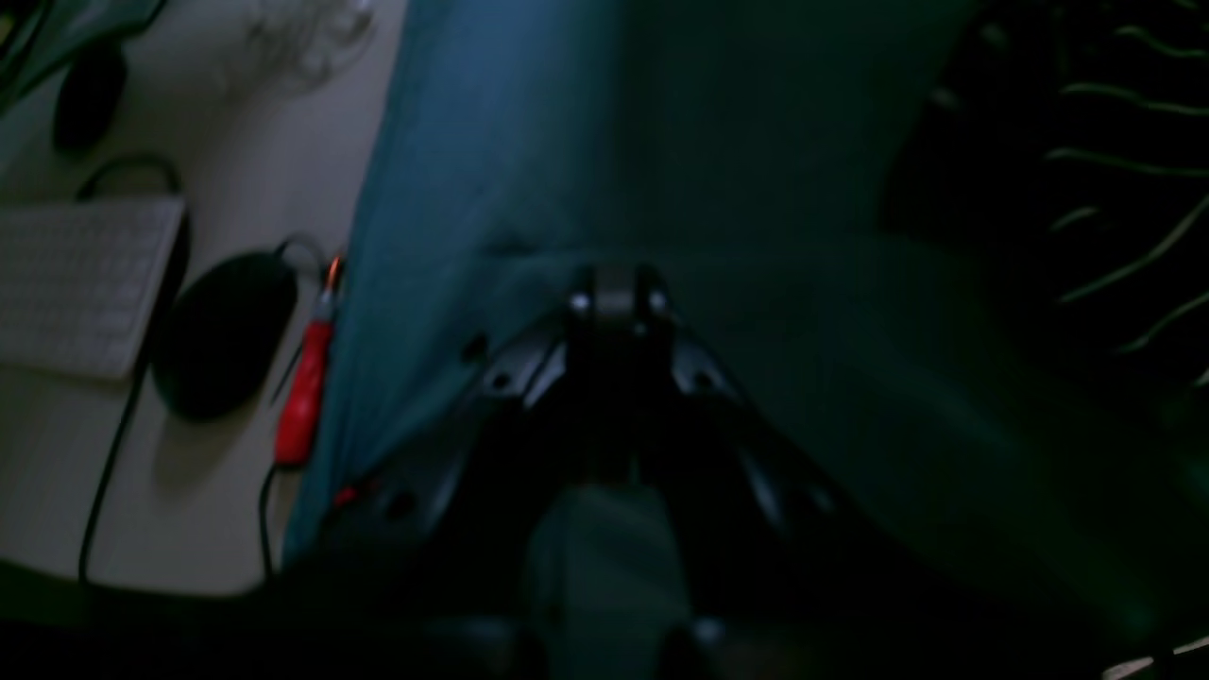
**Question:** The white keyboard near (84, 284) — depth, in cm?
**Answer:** 35.7 cm

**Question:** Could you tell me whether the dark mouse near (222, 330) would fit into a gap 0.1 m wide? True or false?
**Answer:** True

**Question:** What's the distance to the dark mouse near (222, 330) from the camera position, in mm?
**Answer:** 304 mm

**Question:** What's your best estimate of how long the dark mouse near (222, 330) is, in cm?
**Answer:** 10.9 cm

